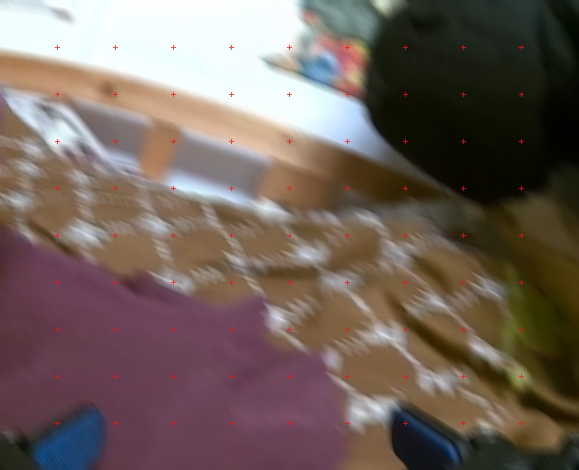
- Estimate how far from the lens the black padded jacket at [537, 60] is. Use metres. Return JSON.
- {"estimate_m": 0.344}
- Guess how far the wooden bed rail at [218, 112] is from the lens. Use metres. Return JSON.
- {"estimate_m": 0.638}
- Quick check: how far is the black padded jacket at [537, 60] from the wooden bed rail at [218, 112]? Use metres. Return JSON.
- {"estimate_m": 0.446}
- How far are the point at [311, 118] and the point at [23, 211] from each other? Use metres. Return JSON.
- {"estimate_m": 0.468}
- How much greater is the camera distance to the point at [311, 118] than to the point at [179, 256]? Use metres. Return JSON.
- {"estimate_m": 0.296}
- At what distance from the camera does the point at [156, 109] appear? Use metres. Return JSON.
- {"estimate_m": 0.631}
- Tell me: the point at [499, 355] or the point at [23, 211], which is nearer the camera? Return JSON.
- {"estimate": "point at [499, 355]"}
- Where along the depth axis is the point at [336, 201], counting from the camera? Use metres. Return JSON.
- {"estimate_m": 0.677}
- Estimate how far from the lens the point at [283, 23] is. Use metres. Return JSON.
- {"estimate_m": 0.675}
